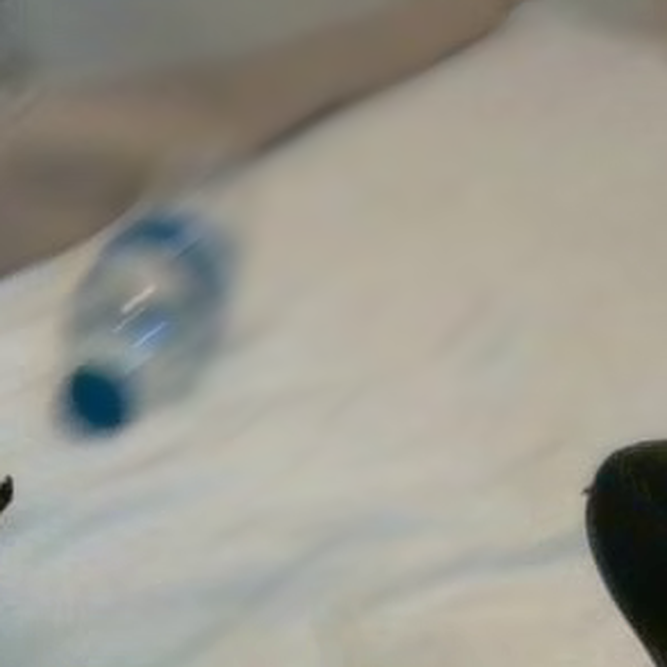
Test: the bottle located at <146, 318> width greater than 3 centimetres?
yes
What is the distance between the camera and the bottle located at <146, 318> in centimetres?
about 42 centimetres
